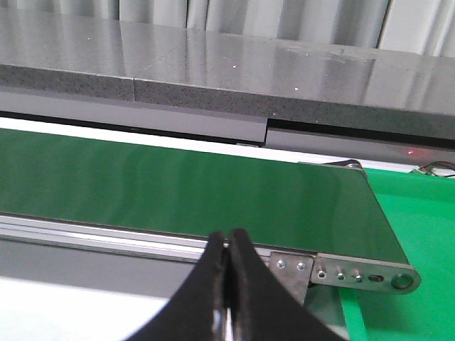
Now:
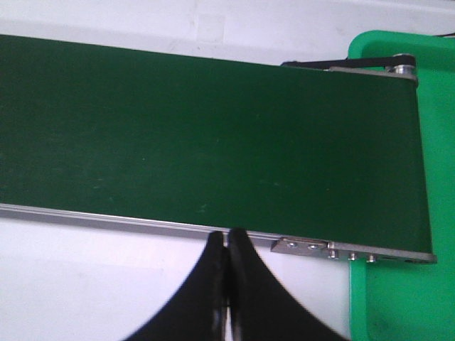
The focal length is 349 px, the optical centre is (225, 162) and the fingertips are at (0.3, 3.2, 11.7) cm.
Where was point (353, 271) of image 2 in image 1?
[348, 311]
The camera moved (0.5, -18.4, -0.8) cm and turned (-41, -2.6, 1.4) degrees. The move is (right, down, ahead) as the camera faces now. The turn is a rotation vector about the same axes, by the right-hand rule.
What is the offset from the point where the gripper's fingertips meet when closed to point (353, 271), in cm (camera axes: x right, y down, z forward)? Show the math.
Same point in image 1: (348, 311)
Lens distortion: small
Without the rotation = (348, 311) rotated by (41, 2.6, -1.4) degrees = (363, 46)
Disparity in y = 46 − 271 = -225 px
Pixels from centre = 46 − 162 = -116 px
Depth = (focal length × move down − pixels from centre × move ahead) ÷ disparity = (349 × (-18.4) − (-116) × (-0.8)) ÷ (-225) = (-6421.6 − 92.8) ÷ (-225) = -6514.4 ÷ (-225) = 29.0 cm
Right of the camera ≈ 10.5 cm
Down from the camera ≈ 8.9 cm
Offset = (right, down, depth) − fingertips = (10.5, 8.9, 29.0) − (0.3, 3.2, 11.7) = (10.2, 5.7, 17.3) cm
Would the fingertips close on that exact spot? no
